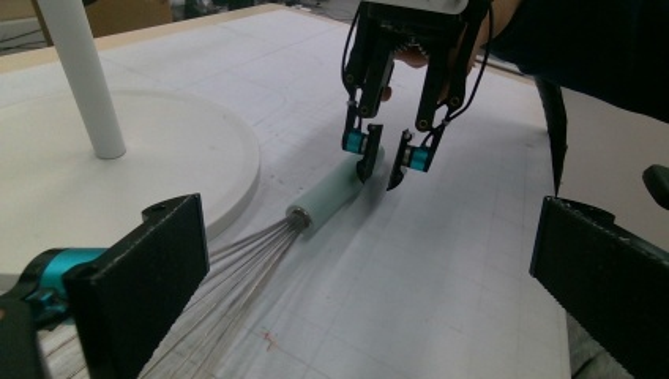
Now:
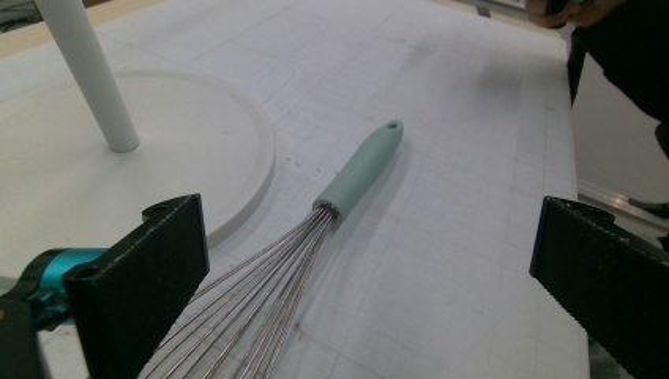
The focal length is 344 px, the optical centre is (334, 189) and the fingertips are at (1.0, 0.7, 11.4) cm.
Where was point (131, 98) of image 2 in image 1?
[124, 113]
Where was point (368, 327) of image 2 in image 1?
[341, 340]
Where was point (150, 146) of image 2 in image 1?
[136, 155]
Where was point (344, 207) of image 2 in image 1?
[318, 218]
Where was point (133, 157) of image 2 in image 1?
[118, 164]
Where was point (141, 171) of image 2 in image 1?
[125, 178]
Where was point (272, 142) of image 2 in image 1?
[257, 160]
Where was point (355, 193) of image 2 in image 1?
[331, 206]
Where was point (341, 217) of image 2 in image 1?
[313, 226]
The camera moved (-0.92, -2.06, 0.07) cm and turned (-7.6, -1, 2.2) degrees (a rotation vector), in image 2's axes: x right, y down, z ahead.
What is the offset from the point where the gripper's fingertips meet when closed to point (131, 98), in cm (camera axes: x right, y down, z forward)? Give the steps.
In image 1: (124, 113)
Lens distortion: small
Corrected for the turn = (124, 113) rotated by (7.6, 1, -2.2) degrees = (121, 73)
Parallax in y = 73 - 98 = -25 px
Pixels from centre = 73 - 189 = -116 px
Depth = (focal length * move down - pixels from centre * move ahead) / parallax = (344 * (-2.06) - (-116) * 0.07) / (-25) = (-708.64 - (-8.12)) / (-25) = -700.52 / (-25) = 28.0 cm
Right of the camera ≈ -16.7 cm
Down from the camera ≈ -7.5 cm
From the fingertips = (right, down, depth) - fingertips = (-16.7, -7.5, 28.0) - (1.0, 0.7, 11.4) = (-17.7, -8.2, 16.6) cm
Between the fingers? no
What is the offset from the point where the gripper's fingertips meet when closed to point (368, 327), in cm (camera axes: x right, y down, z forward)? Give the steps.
In image 1: (341, 340)
Lens distortion: small
Corrected for the turn = (341, 340) rotated by (7.6, 1, -2.2) degrees = (351, 288)
Parallax in y = 288 - 327 = -39 px
Pixels from centre = 288 - 189 = 99 px
Depth = (focal length * move down - pixels from centre * move ahead) / parallax = (344 * (-2.06) - 99 * 0.07) / (-39) = (-708.64 - 6.93) / (-39) = -715.57 / (-39) = 18.3 cm
Right of the camera = (x - centre x) * depth / focal length = (368 - 334) * 18.3 / 344 = 1.8 cm
Down from the camera = (y - centre y) * depth / focal length = (327 - 189) * 18.3 / 344 = 7.3 cm
From the fingertips = (right, down, depth) - fingertips = (1.8, 7.3, 18.3) - (1.0, 0.7, 11.4) = (0.8, 6.6, 6.9) cm
Between the fingers? no
